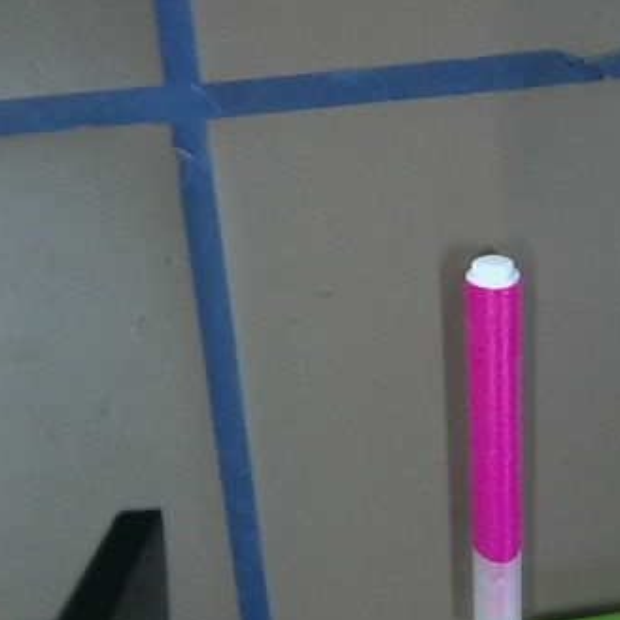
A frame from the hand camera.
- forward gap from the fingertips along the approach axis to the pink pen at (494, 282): 0.091 m
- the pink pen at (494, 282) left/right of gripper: Right
